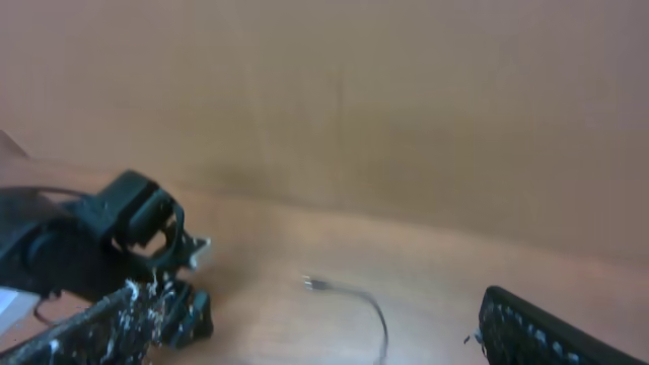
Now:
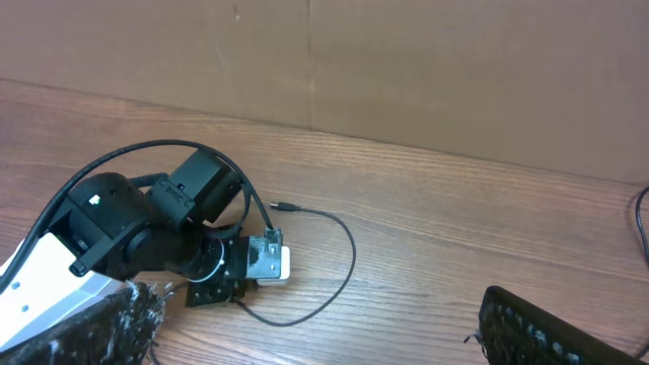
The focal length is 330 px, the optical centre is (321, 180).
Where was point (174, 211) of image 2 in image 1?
moved
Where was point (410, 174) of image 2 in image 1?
[439, 254]
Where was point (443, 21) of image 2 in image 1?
[461, 120]
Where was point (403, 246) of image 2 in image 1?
[436, 329]
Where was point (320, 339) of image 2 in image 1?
out of view
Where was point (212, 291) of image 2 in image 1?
moved
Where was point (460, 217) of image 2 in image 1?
hidden
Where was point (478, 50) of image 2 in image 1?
[495, 143]
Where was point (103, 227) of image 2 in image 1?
moved
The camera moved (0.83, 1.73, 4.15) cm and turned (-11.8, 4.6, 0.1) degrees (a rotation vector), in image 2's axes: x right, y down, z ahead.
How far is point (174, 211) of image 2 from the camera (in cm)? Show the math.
Match in image 1: it moved, so can't triangulate
Depth: about 32.4 cm
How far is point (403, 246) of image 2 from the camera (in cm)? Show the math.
Match in image 1: (436, 329)
Lens distortion: small
Corrected for the turn = (436, 329) rotated by (11.8, -4.6, -0.1) degrees = (401, 251)
Parallax in y = 251 - 246 = 5 px, too small to triangulate
Depth: about 51.9 cm
